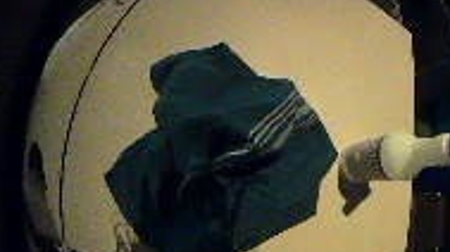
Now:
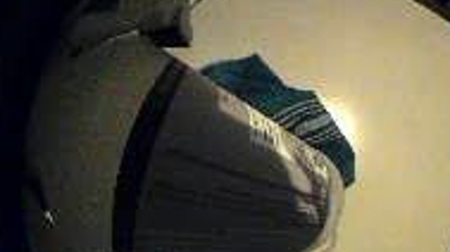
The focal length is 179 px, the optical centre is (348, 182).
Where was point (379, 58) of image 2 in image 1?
[332, 47]
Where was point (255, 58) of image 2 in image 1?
[222, 47]
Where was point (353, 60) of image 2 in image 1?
[311, 50]
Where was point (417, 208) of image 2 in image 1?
hidden
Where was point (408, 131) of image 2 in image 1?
[363, 111]
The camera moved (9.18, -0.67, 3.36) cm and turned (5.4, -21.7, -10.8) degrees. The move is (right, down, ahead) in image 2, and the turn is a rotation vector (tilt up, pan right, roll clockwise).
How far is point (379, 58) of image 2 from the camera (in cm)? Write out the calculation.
In image 1: (332, 47)
Lens distortion: too large to triangulate
Depth by eye ≈ 33.4 cm
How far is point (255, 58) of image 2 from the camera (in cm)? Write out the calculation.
In image 1: (222, 47)
Lens distortion: too large to triangulate
Depth by eye ≈ 25.3 cm
